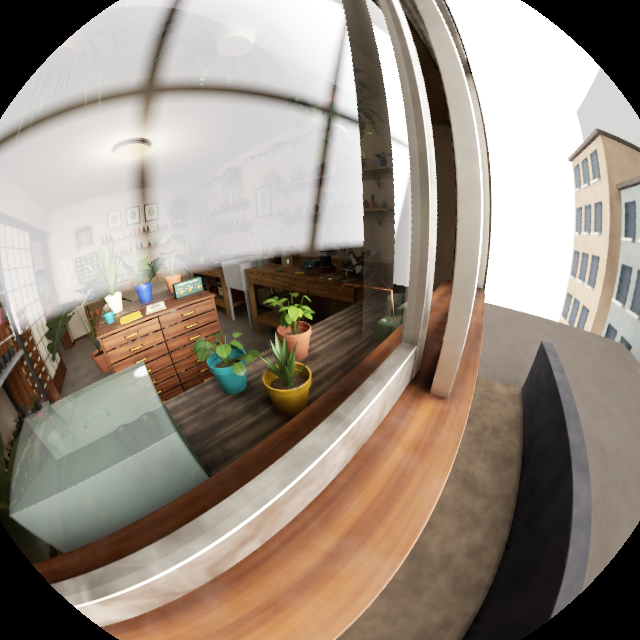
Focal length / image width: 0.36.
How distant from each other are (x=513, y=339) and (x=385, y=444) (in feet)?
10.339

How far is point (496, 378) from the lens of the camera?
161.9cm

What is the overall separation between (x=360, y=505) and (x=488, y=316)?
3.808 metres

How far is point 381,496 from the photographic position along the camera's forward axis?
158 millimetres

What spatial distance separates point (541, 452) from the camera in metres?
0.643

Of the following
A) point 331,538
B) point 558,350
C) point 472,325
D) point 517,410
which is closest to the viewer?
point 331,538

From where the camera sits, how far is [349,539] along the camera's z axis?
0.122m

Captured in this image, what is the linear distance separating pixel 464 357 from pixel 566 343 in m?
3.665

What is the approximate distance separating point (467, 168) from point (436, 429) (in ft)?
0.951

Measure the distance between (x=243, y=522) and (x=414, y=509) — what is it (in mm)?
144

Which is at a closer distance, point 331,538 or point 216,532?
point 216,532

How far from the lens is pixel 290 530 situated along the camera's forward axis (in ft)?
0.430

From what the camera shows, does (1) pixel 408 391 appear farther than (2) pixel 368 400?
Yes

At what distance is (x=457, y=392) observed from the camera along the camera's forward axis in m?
0.274

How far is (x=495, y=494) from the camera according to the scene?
0.712 meters

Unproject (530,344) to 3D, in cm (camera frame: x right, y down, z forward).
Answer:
(271.3, 31.6, 203.6)

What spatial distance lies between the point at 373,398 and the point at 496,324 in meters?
3.509

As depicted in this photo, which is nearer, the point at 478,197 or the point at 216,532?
the point at 216,532

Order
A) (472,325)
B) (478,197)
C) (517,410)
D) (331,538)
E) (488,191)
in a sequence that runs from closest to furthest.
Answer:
(331,538) < (478,197) < (472,325) < (488,191) < (517,410)

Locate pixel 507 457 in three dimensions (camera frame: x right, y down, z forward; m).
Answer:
(1.180, 0.865, 0.897)

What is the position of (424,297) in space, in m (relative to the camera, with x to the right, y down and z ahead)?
(0.127, -0.027, 0.256)

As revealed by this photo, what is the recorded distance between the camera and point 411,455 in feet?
0.643

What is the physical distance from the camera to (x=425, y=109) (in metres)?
0.170
